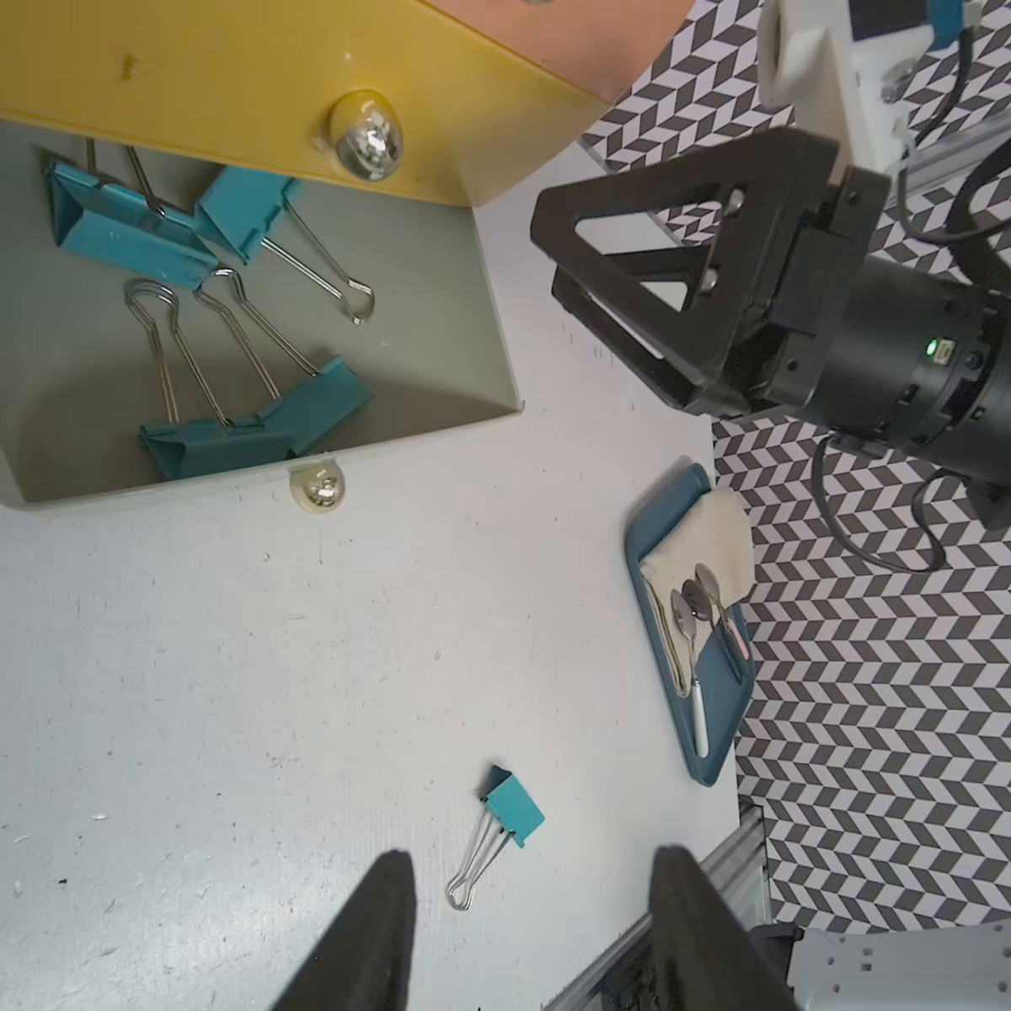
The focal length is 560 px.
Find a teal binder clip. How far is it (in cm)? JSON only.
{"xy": [118, 226], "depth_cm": 22.7}
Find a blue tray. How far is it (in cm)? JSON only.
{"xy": [663, 510], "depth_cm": 62.4}
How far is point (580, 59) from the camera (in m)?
0.203
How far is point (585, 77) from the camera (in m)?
0.214
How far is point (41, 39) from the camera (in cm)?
13.0
